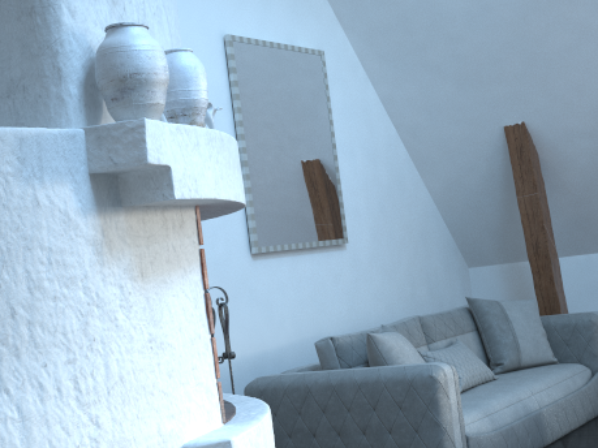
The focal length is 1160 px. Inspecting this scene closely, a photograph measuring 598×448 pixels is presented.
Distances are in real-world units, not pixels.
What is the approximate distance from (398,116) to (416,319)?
1.79m

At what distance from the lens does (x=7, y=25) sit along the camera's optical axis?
339 centimetres

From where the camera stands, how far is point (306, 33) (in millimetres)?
7015

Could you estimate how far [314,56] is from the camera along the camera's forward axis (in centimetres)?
699

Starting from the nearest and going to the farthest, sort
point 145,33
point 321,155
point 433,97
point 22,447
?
point 22,447, point 145,33, point 321,155, point 433,97

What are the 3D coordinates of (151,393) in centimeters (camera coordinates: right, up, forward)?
(-42, -49, 339)

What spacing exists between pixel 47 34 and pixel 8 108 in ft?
0.81

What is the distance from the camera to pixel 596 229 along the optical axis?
7799 millimetres

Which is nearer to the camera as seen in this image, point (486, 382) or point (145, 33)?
point (145, 33)

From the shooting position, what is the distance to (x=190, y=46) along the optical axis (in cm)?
606

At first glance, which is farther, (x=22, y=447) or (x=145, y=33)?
(x=145, y=33)

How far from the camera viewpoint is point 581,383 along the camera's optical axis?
22.0 ft

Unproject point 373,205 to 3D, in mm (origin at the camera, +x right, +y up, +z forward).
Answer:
(479, 121, 7429)

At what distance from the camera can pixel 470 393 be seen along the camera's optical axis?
605 cm

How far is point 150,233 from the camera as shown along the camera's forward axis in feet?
11.5

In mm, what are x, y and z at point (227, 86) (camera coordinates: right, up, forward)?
(-378, 736, 6282)

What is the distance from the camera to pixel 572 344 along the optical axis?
7.00 m

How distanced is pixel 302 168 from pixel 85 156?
350 centimetres

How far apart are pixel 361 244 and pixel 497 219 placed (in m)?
1.30

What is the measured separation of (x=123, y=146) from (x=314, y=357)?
11.8ft

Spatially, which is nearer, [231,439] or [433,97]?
[231,439]

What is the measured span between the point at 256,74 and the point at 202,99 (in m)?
2.93

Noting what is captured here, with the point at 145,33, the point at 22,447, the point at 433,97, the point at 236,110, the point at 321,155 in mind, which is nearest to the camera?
the point at 22,447
